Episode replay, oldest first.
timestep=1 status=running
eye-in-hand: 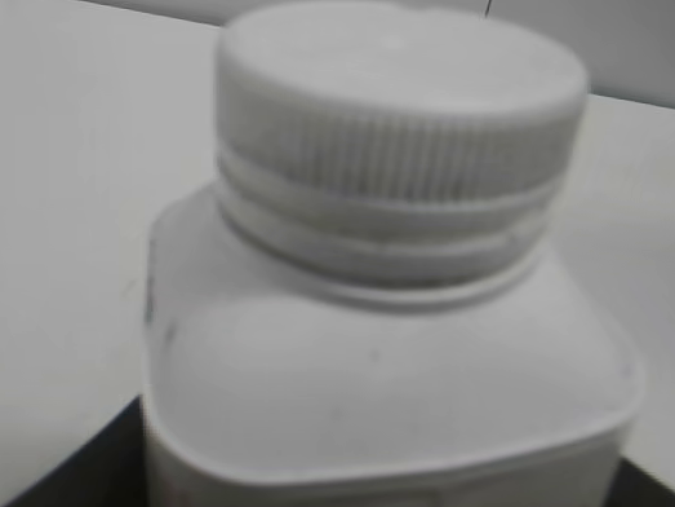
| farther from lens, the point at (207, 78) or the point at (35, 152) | The point at (207, 78) |
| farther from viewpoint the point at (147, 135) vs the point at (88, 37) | The point at (88, 37) |
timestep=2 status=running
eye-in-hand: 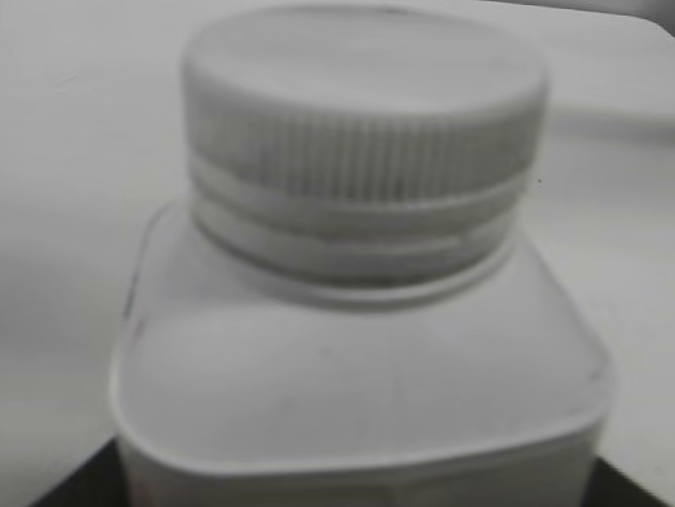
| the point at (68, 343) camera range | 8 inches |
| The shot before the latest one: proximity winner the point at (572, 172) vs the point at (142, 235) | The point at (142, 235) |
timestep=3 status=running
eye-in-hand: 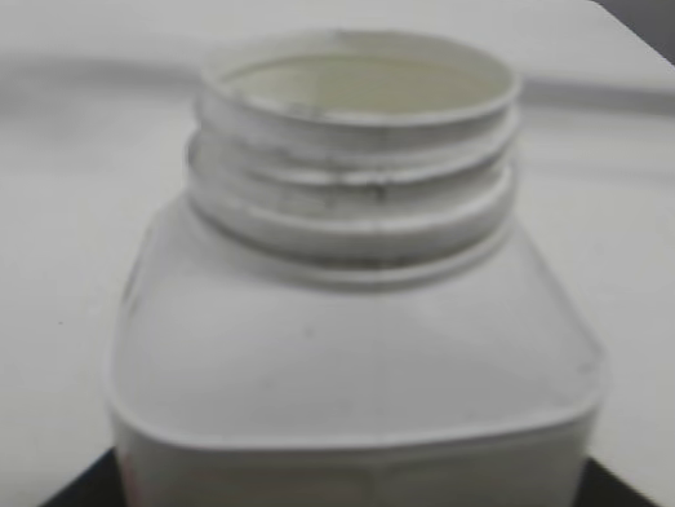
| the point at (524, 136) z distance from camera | 14 inches |
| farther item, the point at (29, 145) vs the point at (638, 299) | The point at (29, 145) |
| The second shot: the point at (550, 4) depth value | 24 inches |
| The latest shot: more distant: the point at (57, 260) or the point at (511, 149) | The point at (511, 149) |
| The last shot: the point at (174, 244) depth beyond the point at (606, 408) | 2 inches |
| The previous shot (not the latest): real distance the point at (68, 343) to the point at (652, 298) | 8 inches |
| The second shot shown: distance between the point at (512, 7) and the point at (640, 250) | 15 inches |
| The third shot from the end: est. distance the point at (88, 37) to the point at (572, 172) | 13 inches |
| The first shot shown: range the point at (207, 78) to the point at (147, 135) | 4 inches |
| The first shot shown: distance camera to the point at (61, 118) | 13 inches |
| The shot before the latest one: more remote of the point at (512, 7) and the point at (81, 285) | The point at (512, 7) |
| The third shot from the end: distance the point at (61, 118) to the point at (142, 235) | 5 inches |
